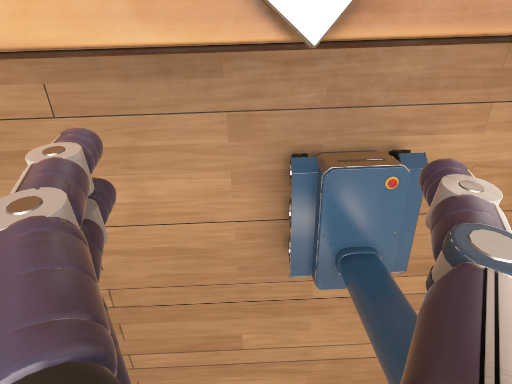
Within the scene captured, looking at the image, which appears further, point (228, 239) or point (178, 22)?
point (228, 239)

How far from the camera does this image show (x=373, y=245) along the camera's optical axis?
1.19 metres

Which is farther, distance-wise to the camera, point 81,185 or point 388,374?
point 388,374

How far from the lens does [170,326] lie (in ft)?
5.65

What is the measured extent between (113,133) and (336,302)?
1.43m

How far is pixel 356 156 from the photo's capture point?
1159 mm

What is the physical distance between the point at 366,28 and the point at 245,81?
105.0cm

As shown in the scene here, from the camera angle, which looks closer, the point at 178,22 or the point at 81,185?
the point at 81,185

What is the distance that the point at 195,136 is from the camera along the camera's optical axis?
125.3 cm

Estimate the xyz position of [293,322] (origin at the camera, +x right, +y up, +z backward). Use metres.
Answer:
(0.219, -0.762, -1.739)

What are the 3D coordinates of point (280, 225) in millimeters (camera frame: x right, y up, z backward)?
(119, -163, -1452)

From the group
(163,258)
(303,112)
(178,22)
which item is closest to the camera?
(178,22)

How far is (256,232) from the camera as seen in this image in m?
1.47

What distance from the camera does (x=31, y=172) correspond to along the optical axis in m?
0.09

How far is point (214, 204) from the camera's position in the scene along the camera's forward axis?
1.39 meters

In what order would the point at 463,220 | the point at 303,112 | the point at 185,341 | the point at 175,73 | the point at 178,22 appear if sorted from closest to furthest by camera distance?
1. the point at 463,220
2. the point at 178,22
3. the point at 175,73
4. the point at 303,112
5. the point at 185,341

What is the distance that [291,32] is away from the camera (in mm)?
176

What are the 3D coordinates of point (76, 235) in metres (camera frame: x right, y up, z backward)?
(-0.041, -0.010, -0.068)

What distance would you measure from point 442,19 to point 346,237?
3.479 ft

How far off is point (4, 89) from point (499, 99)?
197.5 cm

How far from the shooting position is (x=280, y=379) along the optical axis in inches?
77.17

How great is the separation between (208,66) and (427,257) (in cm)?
142.4
